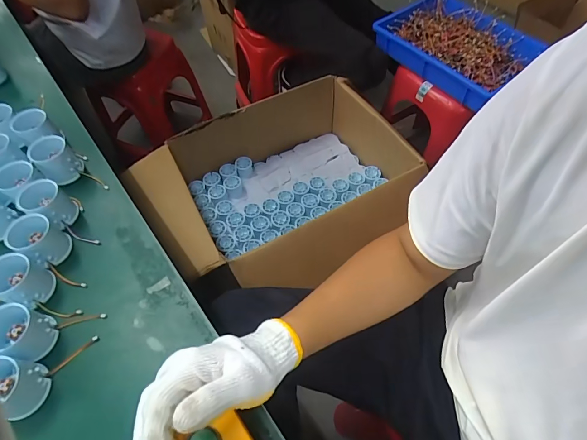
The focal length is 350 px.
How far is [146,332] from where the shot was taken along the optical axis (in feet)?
1.351

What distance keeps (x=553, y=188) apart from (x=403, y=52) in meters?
0.955

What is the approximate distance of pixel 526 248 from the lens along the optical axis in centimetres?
28.9

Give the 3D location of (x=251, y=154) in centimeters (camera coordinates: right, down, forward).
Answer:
(-15.1, -23.5, 127.6)

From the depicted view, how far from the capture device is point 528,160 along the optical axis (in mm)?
251

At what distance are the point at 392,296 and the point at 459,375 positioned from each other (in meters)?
0.126

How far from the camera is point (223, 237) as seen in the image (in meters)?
1.043

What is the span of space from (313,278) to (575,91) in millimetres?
639

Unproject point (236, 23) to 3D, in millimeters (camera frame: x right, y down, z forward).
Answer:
(-212, -728, 1316)

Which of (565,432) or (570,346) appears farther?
(565,432)

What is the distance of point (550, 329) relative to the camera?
0.963ft

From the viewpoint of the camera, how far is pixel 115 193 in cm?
52.9

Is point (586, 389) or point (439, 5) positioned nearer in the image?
point (586, 389)

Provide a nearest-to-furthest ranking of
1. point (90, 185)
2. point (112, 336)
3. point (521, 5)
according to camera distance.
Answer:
point (112, 336) < point (90, 185) < point (521, 5)

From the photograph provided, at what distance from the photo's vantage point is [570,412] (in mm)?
300

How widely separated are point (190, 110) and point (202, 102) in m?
0.372

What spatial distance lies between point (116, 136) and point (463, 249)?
5.186 feet

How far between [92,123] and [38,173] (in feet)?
3.454

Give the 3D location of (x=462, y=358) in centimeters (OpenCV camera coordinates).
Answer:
(20.4, 16.8, 42.9)

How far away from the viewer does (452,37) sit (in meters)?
1.079

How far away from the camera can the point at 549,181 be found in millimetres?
246

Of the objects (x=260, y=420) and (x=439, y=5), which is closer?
(x=260, y=420)

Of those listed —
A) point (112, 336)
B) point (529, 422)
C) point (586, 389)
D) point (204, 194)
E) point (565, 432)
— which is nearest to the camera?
point (586, 389)
